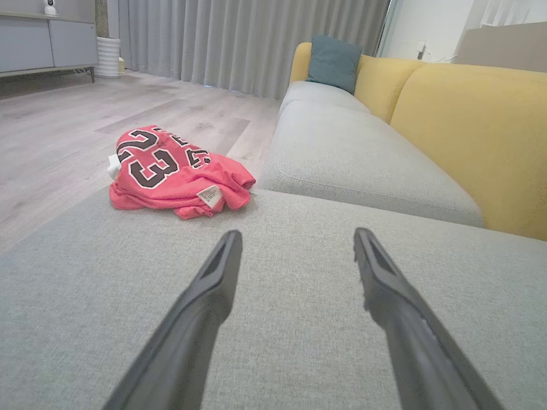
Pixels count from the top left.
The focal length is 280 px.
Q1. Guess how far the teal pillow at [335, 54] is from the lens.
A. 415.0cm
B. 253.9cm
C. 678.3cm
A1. B

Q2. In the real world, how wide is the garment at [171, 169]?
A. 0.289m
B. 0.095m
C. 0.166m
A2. C

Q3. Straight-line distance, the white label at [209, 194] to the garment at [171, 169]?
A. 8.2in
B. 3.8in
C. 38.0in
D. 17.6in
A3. B

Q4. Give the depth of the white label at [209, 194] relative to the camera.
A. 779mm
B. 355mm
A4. B

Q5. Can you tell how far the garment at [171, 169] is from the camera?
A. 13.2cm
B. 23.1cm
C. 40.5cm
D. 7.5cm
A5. C

